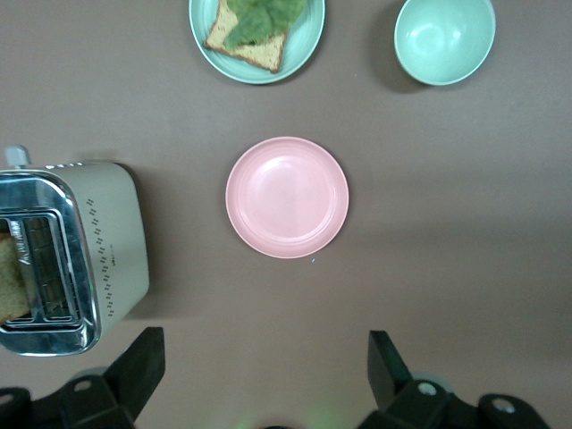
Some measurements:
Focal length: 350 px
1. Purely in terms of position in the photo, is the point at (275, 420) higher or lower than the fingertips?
Lower.
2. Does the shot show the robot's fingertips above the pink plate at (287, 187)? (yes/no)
No.
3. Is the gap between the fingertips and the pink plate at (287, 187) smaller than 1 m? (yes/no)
Yes.
